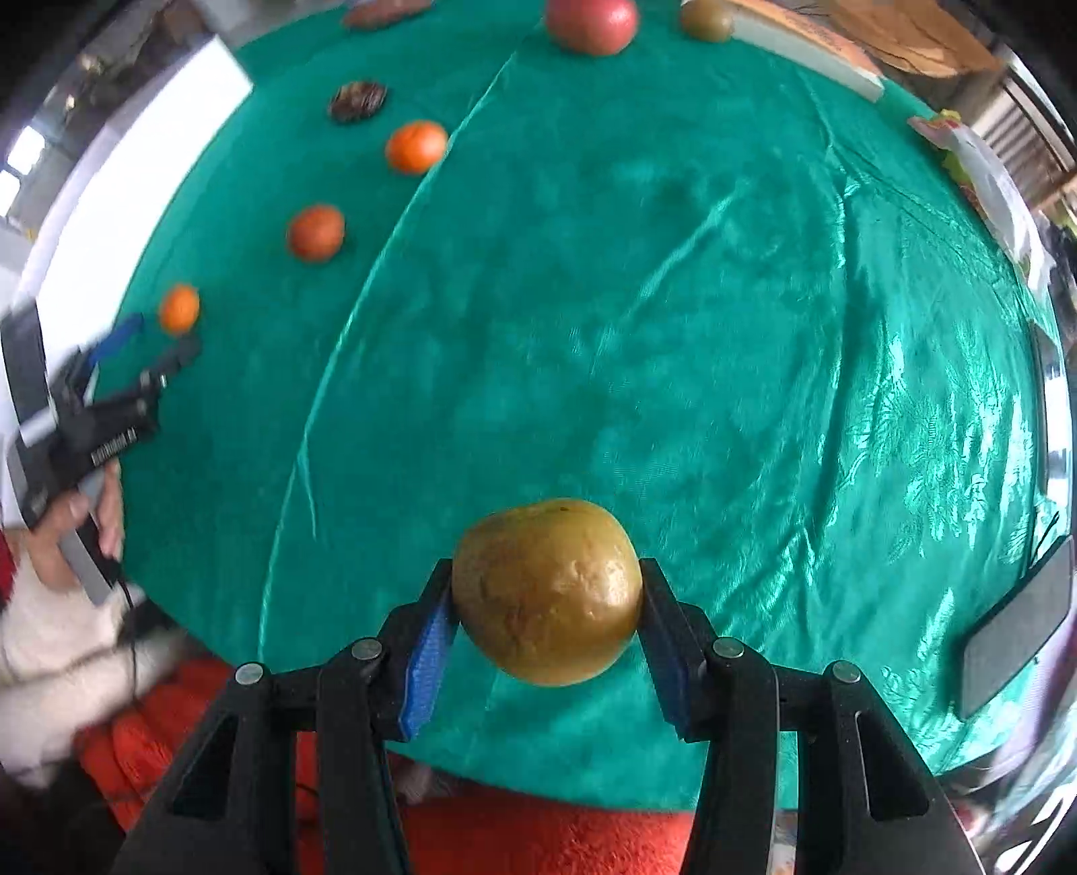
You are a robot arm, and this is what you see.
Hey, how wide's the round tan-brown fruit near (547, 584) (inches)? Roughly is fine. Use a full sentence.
To fit around the round tan-brown fruit near (547, 584), the fingers should spread 2 inches.
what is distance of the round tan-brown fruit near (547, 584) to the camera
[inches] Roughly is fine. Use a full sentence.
The z-distance from the camera to the round tan-brown fruit near (547, 584) is 4 inches.
